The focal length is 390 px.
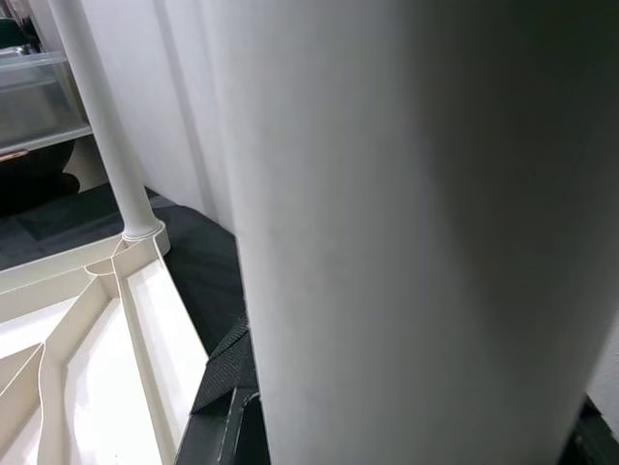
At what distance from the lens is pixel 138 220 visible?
0.490 metres

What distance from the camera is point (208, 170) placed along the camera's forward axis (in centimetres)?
50.9

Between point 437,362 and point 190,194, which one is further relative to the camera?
point 190,194

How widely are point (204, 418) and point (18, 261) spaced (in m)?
0.596

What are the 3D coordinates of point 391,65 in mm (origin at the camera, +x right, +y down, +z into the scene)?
(8, -16, 38)

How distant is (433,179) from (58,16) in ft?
1.568

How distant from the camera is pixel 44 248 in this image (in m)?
0.548

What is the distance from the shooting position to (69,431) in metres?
0.303

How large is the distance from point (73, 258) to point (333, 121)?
1.674ft

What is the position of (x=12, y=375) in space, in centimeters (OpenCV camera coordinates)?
(-26.8, 13.0, 34.1)

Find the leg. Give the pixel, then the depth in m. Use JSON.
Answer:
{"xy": [387, 233], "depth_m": 0.044}

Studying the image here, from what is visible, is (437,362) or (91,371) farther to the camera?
(91,371)

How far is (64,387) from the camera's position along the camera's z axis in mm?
337

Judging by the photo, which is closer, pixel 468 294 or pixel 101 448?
pixel 468 294

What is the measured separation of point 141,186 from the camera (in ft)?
1.620

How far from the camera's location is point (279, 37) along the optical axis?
0.039 metres

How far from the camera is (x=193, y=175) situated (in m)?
0.545

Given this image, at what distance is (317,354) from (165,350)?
0.328m
